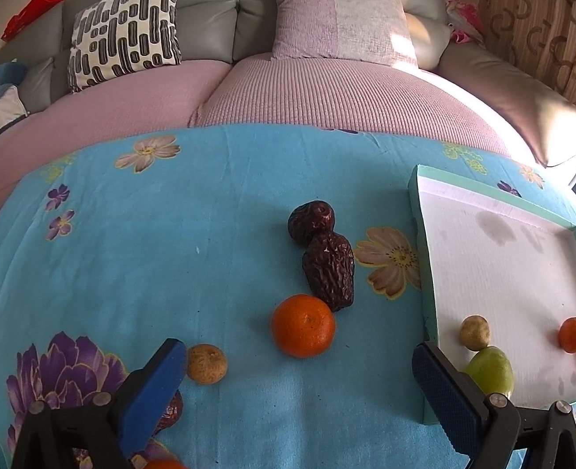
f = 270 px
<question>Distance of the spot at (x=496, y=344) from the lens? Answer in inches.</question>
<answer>6.1 in, roughly.</answer>
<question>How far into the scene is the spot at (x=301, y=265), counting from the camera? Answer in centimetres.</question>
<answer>Its depth is about 20.5 cm.</answer>
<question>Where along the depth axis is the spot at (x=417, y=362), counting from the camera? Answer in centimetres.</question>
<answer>About 9.5 cm.</answer>
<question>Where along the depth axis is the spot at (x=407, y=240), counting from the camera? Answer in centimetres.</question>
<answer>Close to 22.6 cm.</answer>
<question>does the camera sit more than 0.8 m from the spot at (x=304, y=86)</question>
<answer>No</answer>
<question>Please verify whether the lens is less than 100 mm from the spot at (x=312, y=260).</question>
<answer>No</answer>
